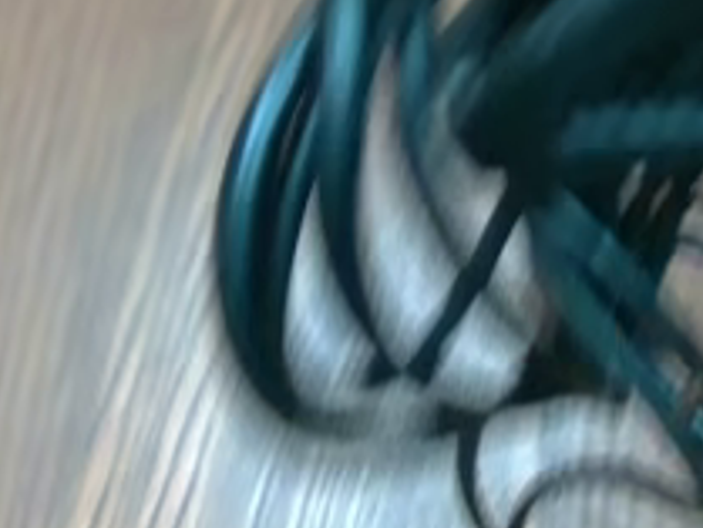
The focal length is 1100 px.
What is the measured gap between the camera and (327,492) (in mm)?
423

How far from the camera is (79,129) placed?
1.566 feet

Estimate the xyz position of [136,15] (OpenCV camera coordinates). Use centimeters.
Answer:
(-9.0, -10.7, 48.3)

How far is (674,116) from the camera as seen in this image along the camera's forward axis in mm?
145

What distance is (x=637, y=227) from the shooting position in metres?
0.16

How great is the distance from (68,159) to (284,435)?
0.489ft

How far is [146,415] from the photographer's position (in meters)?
0.45

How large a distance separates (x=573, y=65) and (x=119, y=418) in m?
0.34

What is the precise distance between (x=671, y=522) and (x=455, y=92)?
0.962ft

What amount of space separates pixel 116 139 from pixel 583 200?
1.137 feet

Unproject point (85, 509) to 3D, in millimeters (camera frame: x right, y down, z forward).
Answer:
(-99, 94, 442)

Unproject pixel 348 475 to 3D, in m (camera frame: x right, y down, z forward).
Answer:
(0.000, 0.080, 0.423)

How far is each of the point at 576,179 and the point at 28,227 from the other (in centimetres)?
36.1

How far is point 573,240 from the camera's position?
16.0 cm

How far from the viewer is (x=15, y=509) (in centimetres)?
44.9

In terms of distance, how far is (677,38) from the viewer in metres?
0.14

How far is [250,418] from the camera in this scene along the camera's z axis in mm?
436
